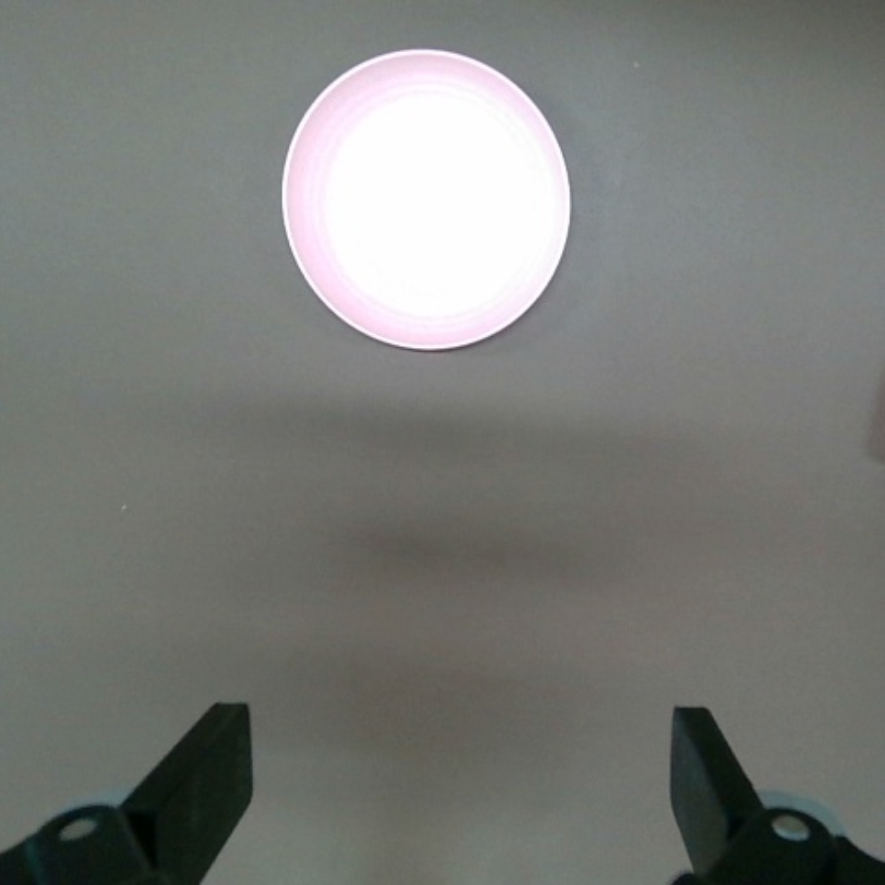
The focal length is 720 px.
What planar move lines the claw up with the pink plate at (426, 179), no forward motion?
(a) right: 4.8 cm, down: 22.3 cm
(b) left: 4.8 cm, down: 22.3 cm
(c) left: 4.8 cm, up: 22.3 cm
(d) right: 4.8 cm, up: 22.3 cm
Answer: c
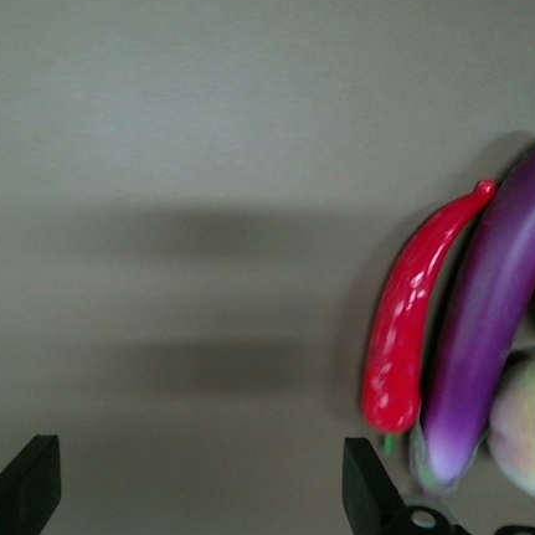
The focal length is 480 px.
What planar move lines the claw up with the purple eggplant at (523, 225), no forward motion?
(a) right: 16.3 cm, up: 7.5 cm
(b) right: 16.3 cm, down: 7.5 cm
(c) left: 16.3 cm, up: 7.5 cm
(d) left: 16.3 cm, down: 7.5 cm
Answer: a
